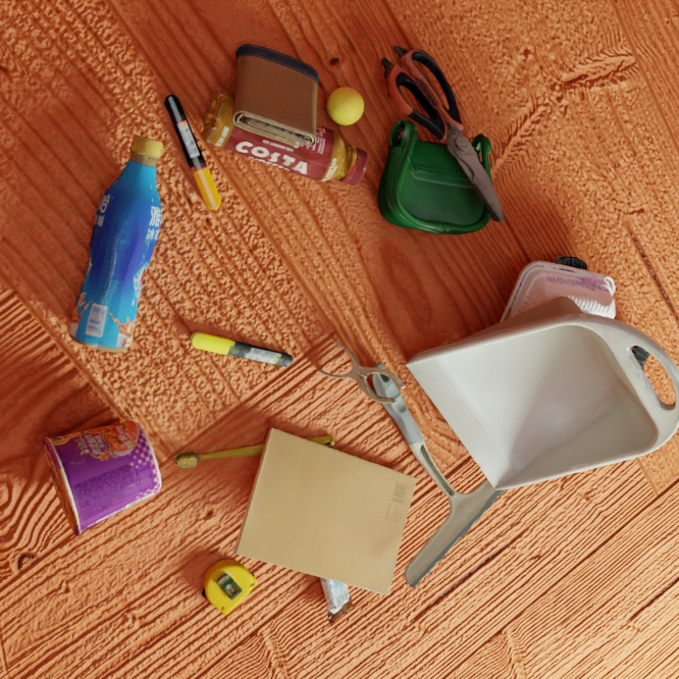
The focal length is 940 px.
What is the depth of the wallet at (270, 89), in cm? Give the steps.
Edge pixels: (275, 51), (276, 141)
Real size across the view ≈ 9.1 cm
Size in pixels = √((276 − 275)² + (141 − 51)²) = 90 px
Depth = focal length × real size ÷ size in pixels = 940 × 9.1 ÷ 90 = 95.0 cm
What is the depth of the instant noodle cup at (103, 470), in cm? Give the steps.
Edge pixels: (51, 437), (85, 530)
Real size across the view ≈ 10.6 cm
Size in pixels = √((85 − 51)² + (530 − 437)²) = 99 px
Depth = focal length × real size ÷ size in pixels = 940 × 10.6 ÷ 99 = 100.6 cm
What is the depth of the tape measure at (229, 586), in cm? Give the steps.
Edge pixels: (208, 601), (244, 566)
Real size across the view ≈ 6.0 cm
Size in pixels = √((244 − 208)² + (601 − 566)²) = 50 px
Depth = focal length × real size ÷ size in pixels = 940 × 6.0 ÷ 50 = 112.8 cm
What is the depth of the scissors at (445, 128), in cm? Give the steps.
Edge pixels: (425, 52), (425, 232)
Real size across the view ≈ 19.6 cm
Size in pixels = 232 − 52 = 180 px
Depth = focal length × real size ÷ size in pixels = 940 × 19.6 ÷ 180 = 102.4 cm
